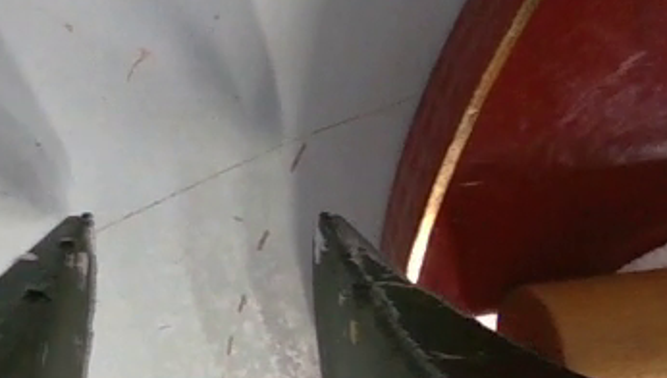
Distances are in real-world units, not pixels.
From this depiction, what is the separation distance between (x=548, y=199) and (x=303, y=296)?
0.056 m

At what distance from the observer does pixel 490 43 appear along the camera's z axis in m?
0.135

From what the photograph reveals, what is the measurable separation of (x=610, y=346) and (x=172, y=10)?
10.5 cm

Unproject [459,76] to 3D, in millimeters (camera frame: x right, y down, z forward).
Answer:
(21, -19, 143)

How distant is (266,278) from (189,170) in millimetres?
32

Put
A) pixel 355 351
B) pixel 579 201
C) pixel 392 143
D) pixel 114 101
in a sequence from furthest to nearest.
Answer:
pixel 579 201
pixel 392 143
pixel 114 101
pixel 355 351

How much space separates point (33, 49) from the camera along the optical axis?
0.132m

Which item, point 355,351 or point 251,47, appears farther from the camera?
point 251,47

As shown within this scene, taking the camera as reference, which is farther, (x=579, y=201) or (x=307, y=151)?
(x=579, y=201)

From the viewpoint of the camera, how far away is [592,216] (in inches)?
7.58

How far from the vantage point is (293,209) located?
0.167 m

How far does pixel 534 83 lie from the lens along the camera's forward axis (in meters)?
0.169

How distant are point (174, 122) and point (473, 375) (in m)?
0.082

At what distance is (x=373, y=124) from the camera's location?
0.164 m

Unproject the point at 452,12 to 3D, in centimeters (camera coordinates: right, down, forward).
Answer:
(2.1, -3.3, 15.7)

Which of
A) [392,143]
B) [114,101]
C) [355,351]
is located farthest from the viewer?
[392,143]

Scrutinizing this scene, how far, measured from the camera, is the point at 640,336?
17.3 centimetres

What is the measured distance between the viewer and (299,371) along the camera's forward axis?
0.191 meters

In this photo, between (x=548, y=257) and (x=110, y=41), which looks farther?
(x=548, y=257)

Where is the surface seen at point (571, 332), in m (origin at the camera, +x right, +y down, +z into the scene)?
(0.045, 0.028, 0.172)

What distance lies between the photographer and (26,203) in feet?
0.478

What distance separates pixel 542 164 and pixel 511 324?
0.115ft
